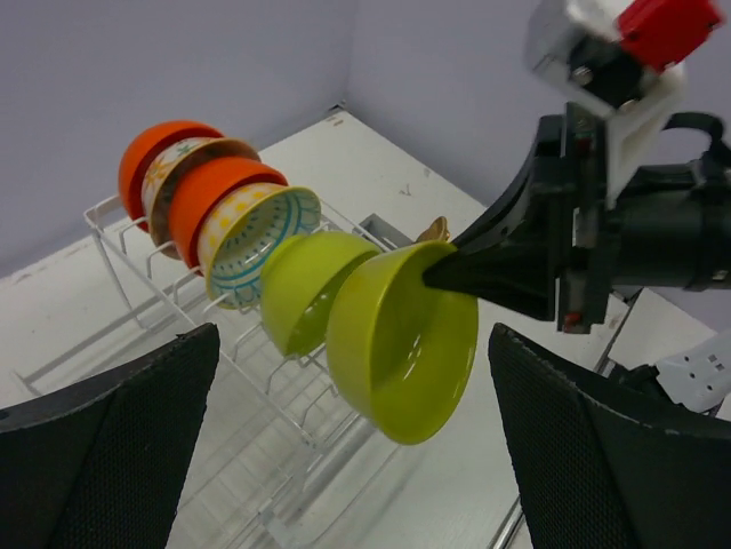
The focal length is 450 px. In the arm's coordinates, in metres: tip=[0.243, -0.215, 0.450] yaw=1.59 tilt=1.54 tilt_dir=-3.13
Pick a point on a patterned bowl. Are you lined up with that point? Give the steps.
Patterned bowl: pixel (255, 233)
Going straight down, the gripper lands: below the picture
Gap right in the picture ~ -0.069 m
Gap up in the picture ~ 0.214 m
Picture right, in the arm's axes = (cos(yaw), sin(yaw)) = (cos(1.59), sin(1.59)) = (-0.019, 1.000)
Picture up, in the arm's axes = (-sin(yaw), cos(yaw)) = (-1.000, -0.019)
Move = gap right * picture right + gap up * picture up = -0.069 * (-0.019, 1.000) + 0.214 * (-1.000, -0.019) = (-0.213, -0.073) m
Goal = tip + move = (0.243, -0.215) + (-0.213, -0.073) = (0.030, -0.288) m
Distance to move = sqrt((-0.213)**2 + (-0.073)**2) = 0.225 m
Lined up (within 0.02 m)? 0.225 >= 0.02, so no
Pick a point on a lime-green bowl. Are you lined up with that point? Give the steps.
Lime-green bowl: pixel (402, 336)
Going straight down, the gripper lands: below the picture
Gap right in the picture ~ 0.050 m
Gap up in the picture ~ 0.084 m
Picture right, in the arm's axes = (cos(yaw), sin(yaw)) = (cos(1.59), sin(1.59)) = (-0.019, 1.000)
Picture up, in the arm's axes = (-sin(yaw), cos(yaw)) = (-1.000, -0.019)
Move = gap right * picture right + gap up * picture up = 0.050 * (-0.019, 1.000) + 0.084 * (-1.000, -0.019) = (-0.085, 0.048) m
Goal = tip + move = (0.243, -0.215) + (-0.085, 0.048) = (0.158, -0.167) m
Distance to move = sqrt((-0.085)**2 + 0.048**2) = 0.098 m
Lined up (within 0.02 m)? 0.098 >= 0.02, so no
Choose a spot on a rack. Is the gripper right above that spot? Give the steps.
Rack: pixel (280, 437)
Going straight down, the gripper lands: below the picture
Gap right in the picture ~ -0.032 m
Gap up in the picture ~ 0.126 m
Picture right, in the arm's axes = (cos(yaw), sin(yaw)) = (cos(1.59), sin(1.59)) = (-0.019, 1.000)
Picture up, in the arm's axes = (-sin(yaw), cos(yaw)) = (-1.000, -0.019)
Move = gap right * picture right + gap up * picture up = -0.032 * (-0.019, 1.000) + 0.126 * (-1.000, -0.019) = (-0.125, -0.034) m
Goal = tip + move = (0.243, -0.215) + (-0.125, -0.034) = (0.118, -0.249) m
Distance to move = sqrt((-0.125)**2 + (-0.034)**2) = 0.130 m
Lined up (within 0.02 m)? 0.130 >= 0.02, so no
